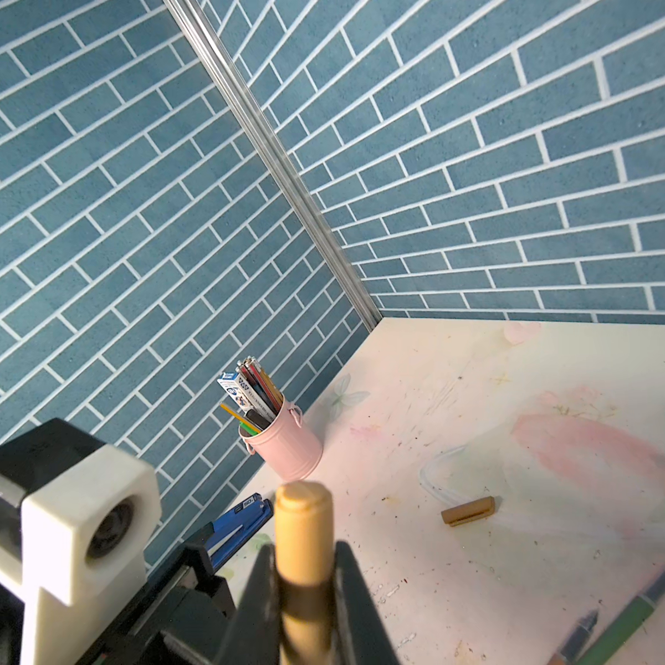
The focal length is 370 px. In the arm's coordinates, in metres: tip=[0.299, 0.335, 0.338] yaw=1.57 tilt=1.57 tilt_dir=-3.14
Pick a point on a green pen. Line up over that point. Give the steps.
Green pen: pixel (637, 613)
Where the gripper would land: below the image
Gap right in the image ≈ 0.096 m
Gap up in the image ≈ 0.107 m
Image right, in the arm's axes = (cos(yaw), sin(yaw)) = (cos(1.57), sin(1.57)) = (0.001, 1.000)
Image up, in the arm's axes = (-sin(yaw), cos(yaw)) = (-1.000, 0.001)
Move = gap right · image right + gap up · image up = 0.096 · (0.001, 1.000) + 0.107 · (-1.000, 0.001) = (-0.107, 0.096) m
Goal = tip + move = (0.299, 0.335) + (-0.107, 0.096) = (0.192, 0.431) m
Distance to move = √((-0.107)² + 0.096²) = 0.144 m
Lined up before the move (within 0.02 m)? 0.144 ≥ 0.02, so no
